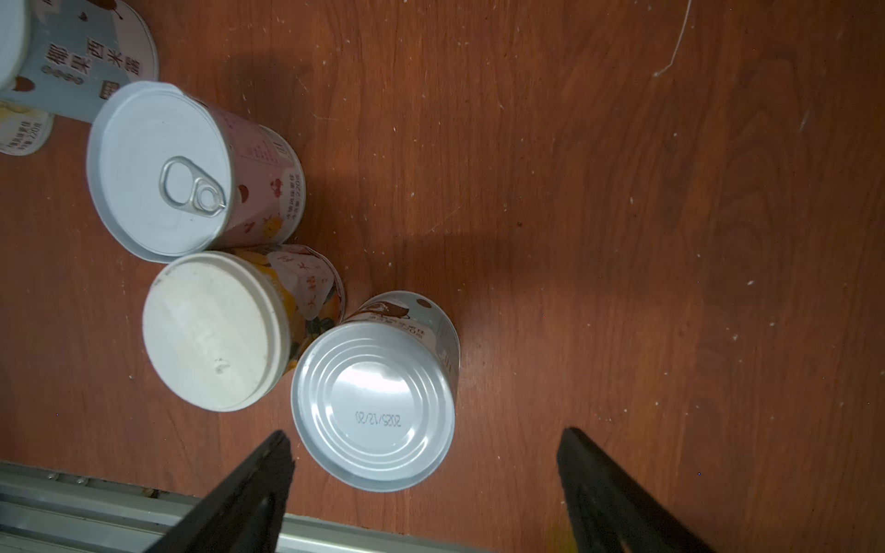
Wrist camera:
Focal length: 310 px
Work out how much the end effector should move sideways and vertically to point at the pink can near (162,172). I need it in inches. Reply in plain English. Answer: Shift 4.5 in to the left and 2.4 in up.
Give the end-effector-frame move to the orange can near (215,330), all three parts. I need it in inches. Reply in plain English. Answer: Head 3.3 in to the left, 0.3 in up and 1.7 in forward.
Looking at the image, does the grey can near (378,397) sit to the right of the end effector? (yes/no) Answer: no
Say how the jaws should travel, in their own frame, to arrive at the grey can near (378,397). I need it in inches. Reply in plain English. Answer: Using the gripper's own axes, the move from the fingertips to the grey can near (378,397) is 0.7 in to the left, 0.8 in down and 1.4 in forward.
